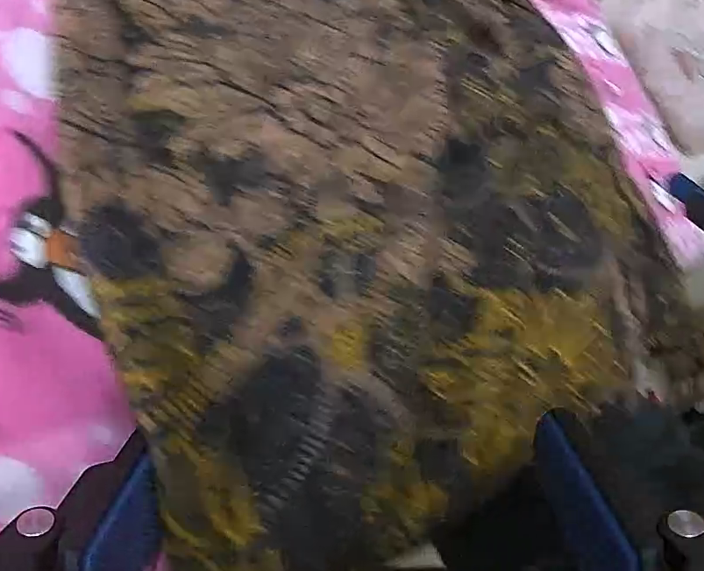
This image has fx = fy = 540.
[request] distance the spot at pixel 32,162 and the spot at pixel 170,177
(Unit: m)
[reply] It comes to 0.037 metres.
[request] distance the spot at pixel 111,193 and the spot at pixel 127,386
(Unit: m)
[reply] It comes to 0.047 metres.
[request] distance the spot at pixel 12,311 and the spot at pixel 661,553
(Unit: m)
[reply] It comes to 0.123 metres.
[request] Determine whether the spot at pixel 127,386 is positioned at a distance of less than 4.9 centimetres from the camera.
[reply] No.
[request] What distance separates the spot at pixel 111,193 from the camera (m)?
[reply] Estimated at 0.118 metres.
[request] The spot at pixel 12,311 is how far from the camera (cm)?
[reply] Roughly 9.2 centimetres.
